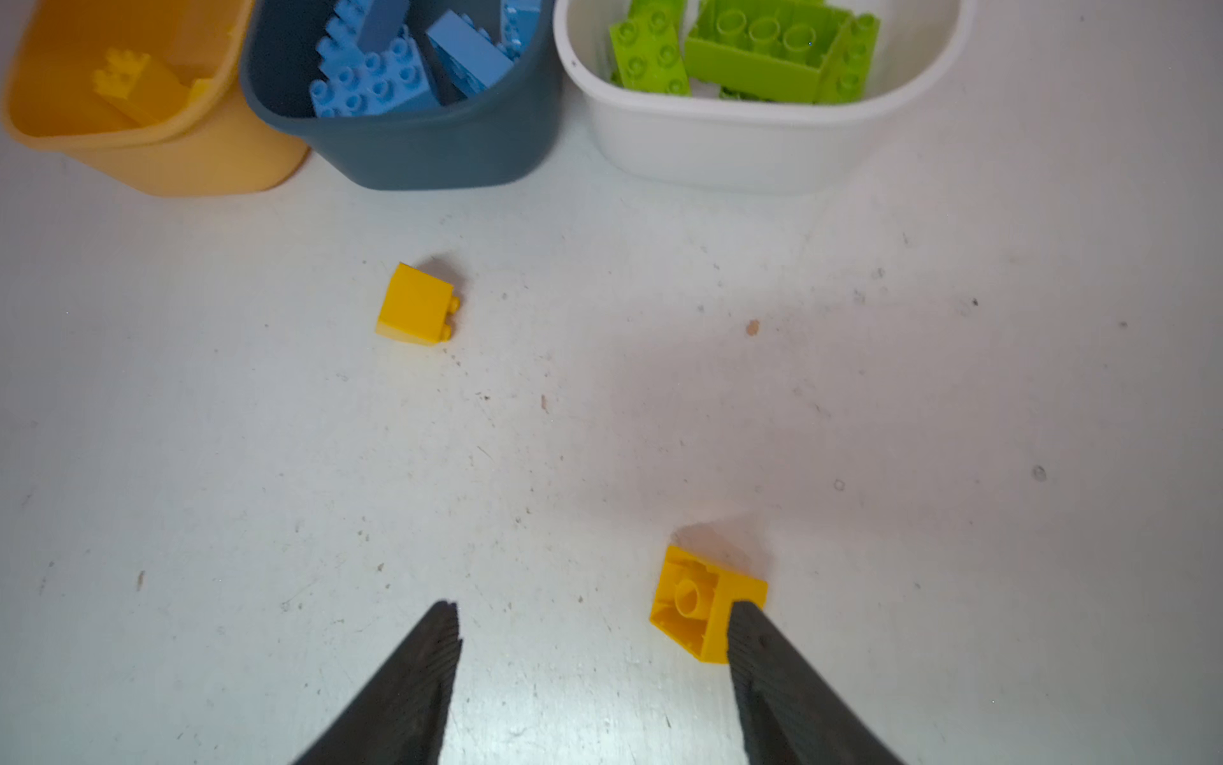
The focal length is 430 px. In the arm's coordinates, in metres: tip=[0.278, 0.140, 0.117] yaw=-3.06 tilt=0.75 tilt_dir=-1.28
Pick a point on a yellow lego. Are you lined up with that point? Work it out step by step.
Yellow lego: at (698, 593)
Spot straight below the gripper: (627, 561)
Offset right in the image ≈ 0.030 m
Offset up in the image ≈ -0.009 m
Image right, in the arm's axes = (cos(yaw), sin(yaw)) = (cos(-3.06), sin(-3.06)) = (-0.997, -0.082)
Image up, in the arm's axes = (-sin(yaw), cos(yaw)) = (0.082, -0.997)
Move = offset right × image right + offset up × image up = 0.030 × (-0.997, -0.082) + (-0.009) × (0.082, -0.997) = (-0.031, 0.007) m
Target = tip + move = (0.278, 0.140) + (-0.031, 0.007) = (0.247, 0.147) m
Distance to move = √((-0.031)² + 0.007²) = 0.032 m
Lined up (within 0.02 m)? 0.032 ≥ 0.02, so no
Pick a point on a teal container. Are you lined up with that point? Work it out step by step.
Teal container: at (478, 141)
Spot straight below the gripper: (627, 561)
Offset right in the image ≈ -0.062 m
Offset up in the image ≈ 0.184 m
Image right, in the arm's axes = (cos(yaw), sin(yaw)) = (cos(-3.06), sin(-3.06)) = (-0.997, -0.082)
Image up, in the arm's axes = (-sin(yaw), cos(yaw)) = (0.082, -0.997)
Move = offset right × image right + offset up × image up = -0.062 × (-0.997, -0.082) + 0.184 × (0.082, -0.997) = (0.077, -0.178) m
Target = tip + move = (0.278, 0.140) + (0.077, -0.178) = (0.355, -0.038) m
Distance to move = √(0.077² + (-0.178)²) = 0.194 m
Lined up (within 0.02 m)? 0.194 ≥ 0.02, so no
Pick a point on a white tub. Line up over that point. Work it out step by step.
White tub: at (698, 141)
Spot straight below the gripper: (627, 561)
Offset right in the image ≈ 0.042 m
Offset up in the image ≈ 0.165 m
Image right, in the arm's axes = (cos(yaw), sin(yaw)) = (cos(-3.06), sin(-3.06)) = (-0.997, -0.082)
Image up, in the arm's axes = (-sin(yaw), cos(yaw)) = (0.082, -0.997)
Move = offset right × image right + offset up × image up = 0.042 × (-0.997, -0.082) + 0.165 × (0.082, -0.997) = (-0.028, -0.168) m
Target = tip + move = (0.278, 0.140) + (-0.028, -0.168) = (0.250, -0.028) m
Distance to move = √((-0.028)² + (-0.168)²) = 0.170 m
Lined up before moving (within 0.02 m)? 0.170 ≥ 0.02, so no
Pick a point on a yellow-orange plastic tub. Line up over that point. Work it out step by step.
Yellow-orange plastic tub: at (210, 152)
Spot straight below the gripper: (627, 561)
Offset right in the image ≈ -0.223 m
Offset up in the image ≈ 0.205 m
Image right, in the arm's axes = (cos(yaw), sin(yaw)) = (cos(-3.06), sin(-3.06)) = (-0.997, -0.082)
Image up, in the arm's axes = (-sin(yaw), cos(yaw)) = (0.082, -0.997)
Move = offset right × image right + offset up × image up = -0.223 × (-0.997, -0.082) + 0.205 × (0.082, -0.997) = (0.239, -0.186) m
Target = tip + move = (0.278, 0.140) + (0.239, -0.186) = (0.517, -0.046) m
Distance to move = √(0.239² + (-0.186)²) = 0.303 m
Lined up before moving (within 0.02 m)? 0.303 ≥ 0.02, so no
